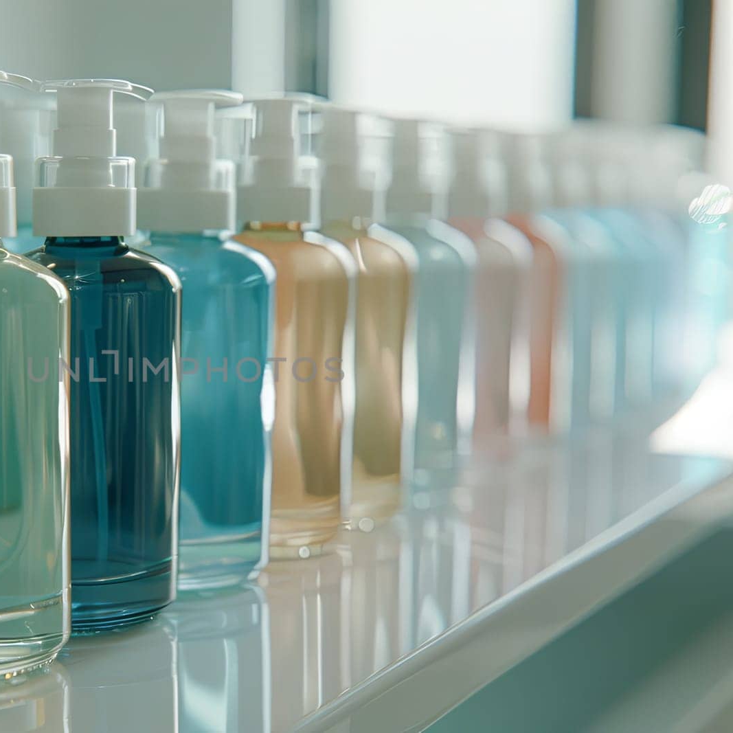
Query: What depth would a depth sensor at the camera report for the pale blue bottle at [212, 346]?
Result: roughly 63.9 centimetres
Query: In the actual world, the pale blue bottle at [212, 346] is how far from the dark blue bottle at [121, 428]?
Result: roughly 7.7 centimetres
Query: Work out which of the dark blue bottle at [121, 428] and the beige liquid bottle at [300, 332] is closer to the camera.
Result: the dark blue bottle
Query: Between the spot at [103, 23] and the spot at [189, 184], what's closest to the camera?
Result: the spot at [189, 184]
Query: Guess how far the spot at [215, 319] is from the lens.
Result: roughly 63.7 centimetres
